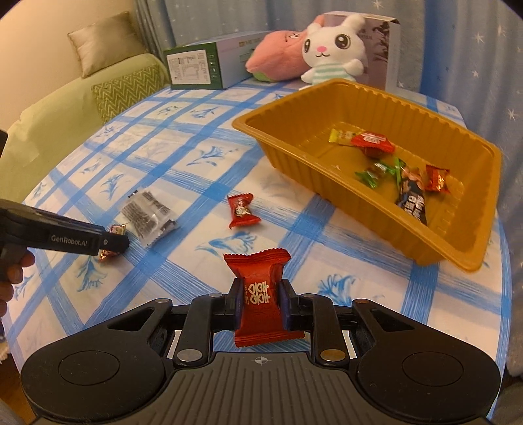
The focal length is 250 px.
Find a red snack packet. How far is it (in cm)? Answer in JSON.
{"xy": [260, 270], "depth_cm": 14.2}
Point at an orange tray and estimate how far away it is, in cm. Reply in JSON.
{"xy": [291, 128], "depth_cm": 30.1}
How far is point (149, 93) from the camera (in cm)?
109.7
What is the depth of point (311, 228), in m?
0.233
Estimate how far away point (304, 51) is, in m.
0.367
